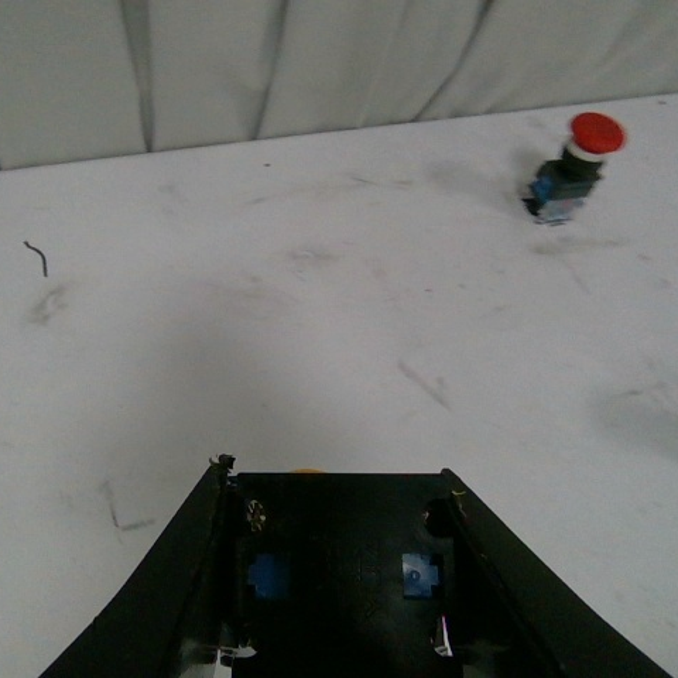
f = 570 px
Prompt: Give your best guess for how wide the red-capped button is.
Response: It measures about 3.7 cm.

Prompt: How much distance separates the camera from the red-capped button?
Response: Looks like 37.5 cm.

